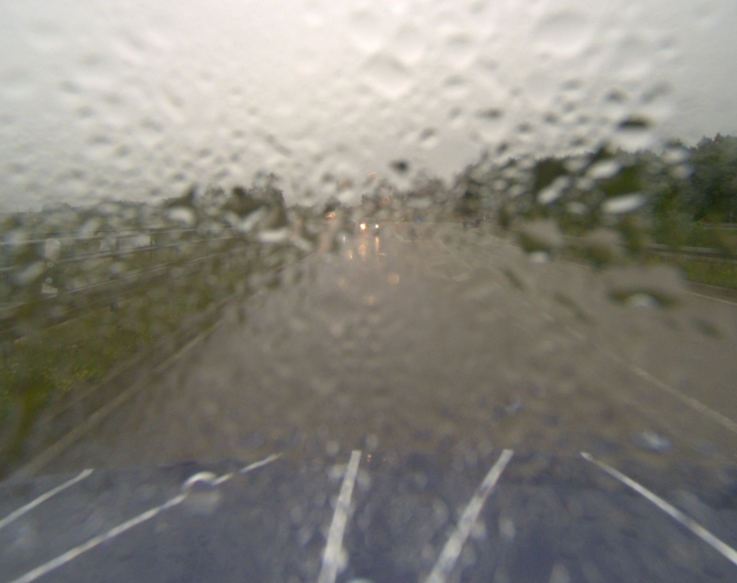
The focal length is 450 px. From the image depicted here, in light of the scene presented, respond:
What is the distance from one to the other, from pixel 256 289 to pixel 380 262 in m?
6.87

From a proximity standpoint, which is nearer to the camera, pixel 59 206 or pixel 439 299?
pixel 59 206

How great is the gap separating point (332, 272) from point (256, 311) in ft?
19.4

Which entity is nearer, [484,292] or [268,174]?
[484,292]

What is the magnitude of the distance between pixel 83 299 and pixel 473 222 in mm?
50885

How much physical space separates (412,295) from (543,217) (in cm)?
4196

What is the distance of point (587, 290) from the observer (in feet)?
34.0

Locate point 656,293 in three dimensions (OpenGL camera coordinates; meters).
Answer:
(6.38, 0.00, -10.26)

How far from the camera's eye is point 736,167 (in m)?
71.8

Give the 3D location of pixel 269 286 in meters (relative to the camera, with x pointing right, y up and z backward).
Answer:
(-2.50, 0.15, -11.17)

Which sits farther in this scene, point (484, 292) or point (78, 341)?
point (484, 292)

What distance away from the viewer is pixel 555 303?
898 cm

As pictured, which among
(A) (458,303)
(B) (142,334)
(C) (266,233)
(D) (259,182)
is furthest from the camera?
(D) (259,182)

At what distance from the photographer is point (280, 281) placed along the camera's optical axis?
12311 mm

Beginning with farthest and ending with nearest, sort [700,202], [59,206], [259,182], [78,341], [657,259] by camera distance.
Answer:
[700,202]
[259,182]
[657,259]
[78,341]
[59,206]

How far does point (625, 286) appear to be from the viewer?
11272 millimetres

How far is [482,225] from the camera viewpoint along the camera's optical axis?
46.2 m

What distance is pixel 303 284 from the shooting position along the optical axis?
1159cm

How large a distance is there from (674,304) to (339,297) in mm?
6634

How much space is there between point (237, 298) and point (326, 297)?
1.85 metres

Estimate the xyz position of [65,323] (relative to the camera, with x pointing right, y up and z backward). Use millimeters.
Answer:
(-3202, -320, -4734)

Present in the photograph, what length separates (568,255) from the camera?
18.2m

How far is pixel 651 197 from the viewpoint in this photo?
73.2ft
